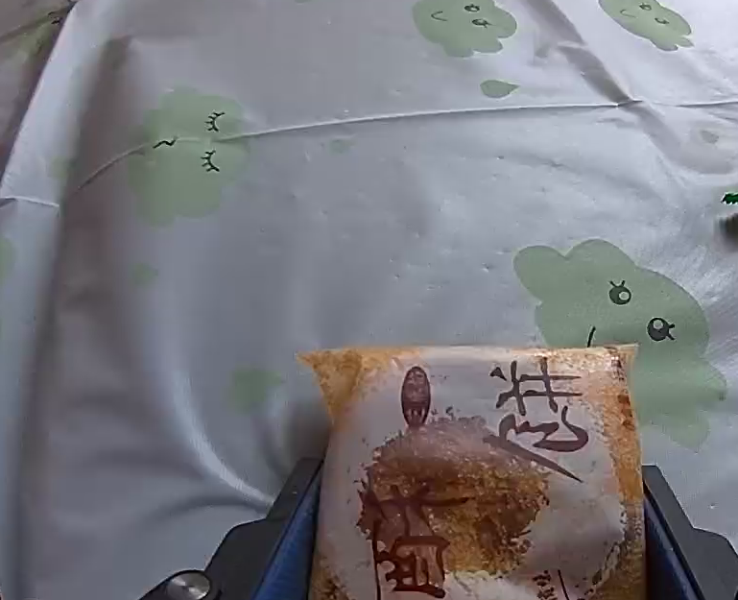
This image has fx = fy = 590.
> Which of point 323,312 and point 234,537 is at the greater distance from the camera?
Point 323,312
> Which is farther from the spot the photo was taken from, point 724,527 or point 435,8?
Point 435,8
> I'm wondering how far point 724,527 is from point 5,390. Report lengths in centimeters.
19.4 centimetres
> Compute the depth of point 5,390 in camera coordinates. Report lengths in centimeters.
15.0 centimetres
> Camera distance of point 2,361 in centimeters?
15.6 centimetres
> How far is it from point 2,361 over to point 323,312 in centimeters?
10.4 centimetres
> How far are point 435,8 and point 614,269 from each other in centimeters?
16.0 centimetres
